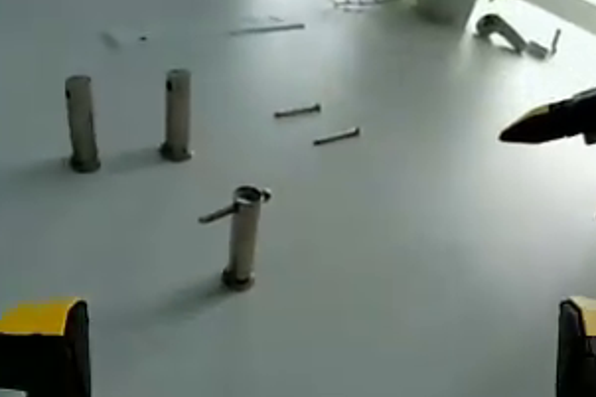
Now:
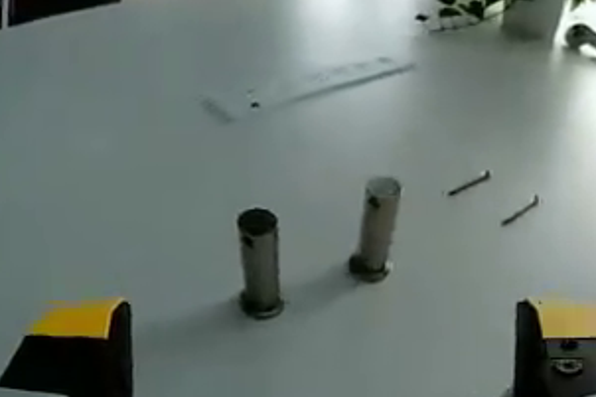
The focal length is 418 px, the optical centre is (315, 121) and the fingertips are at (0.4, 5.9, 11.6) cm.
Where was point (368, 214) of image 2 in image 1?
[169, 99]
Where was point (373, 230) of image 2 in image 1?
[175, 115]
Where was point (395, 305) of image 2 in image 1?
[189, 180]
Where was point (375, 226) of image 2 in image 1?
[176, 112]
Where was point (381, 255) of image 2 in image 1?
[182, 139]
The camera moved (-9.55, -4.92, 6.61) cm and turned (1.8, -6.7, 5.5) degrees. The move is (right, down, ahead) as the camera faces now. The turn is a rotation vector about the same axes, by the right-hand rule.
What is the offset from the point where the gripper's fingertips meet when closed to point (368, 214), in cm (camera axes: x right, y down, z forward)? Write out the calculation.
Match in image 1: (169, 99)
Lens distortion: small
Corrected for the turn = (169, 99) rotated by (-1.8, 6.7, -5.5) degrees = (221, 124)
Disparity in x = 221 - 368 = -147 px
Pixels from centre = 221 - 315 = -94 px
Depth = (focal length * move right - pixels from centre * move ahead) / disparity = (418 * (-9.55) - (-94) * 6.61) / (-147) = (-3991.9 - (-621.34)) / (-147) = -3370.56 / (-147) = 22.9 cm
Right of the camera = (x - centre x) * depth / focal length = (368 - 315) * 22.9 / 418 = 2.9 cm
Down from the camera = (y - centre y) * depth / focal length = (214 - 121) * 22.9 / 418 = 5.1 cm
Offset = (right, down, depth) - fingertips = (2.9, 5.1, 22.9) - (0.4, 5.9, 11.6) = (2.5, -0.8, 11.3) cm
Is that point where the fingertips would close? no
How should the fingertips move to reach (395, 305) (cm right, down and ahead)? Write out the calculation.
Match in image 1: (189, 180)
Lens distortion: too large to triangulate
Depth by eye: about 22.4 cm
Right of the camera: about 4.7 cm
Down from the camera: about 10.7 cm
Offset = (right, down, depth) - fingertips = (4.7, 10.7, 22.4) - (0.4, 5.9, 11.6) = (4.3, 4.8, 10.8) cm
Is that point where the fingertips would close? no
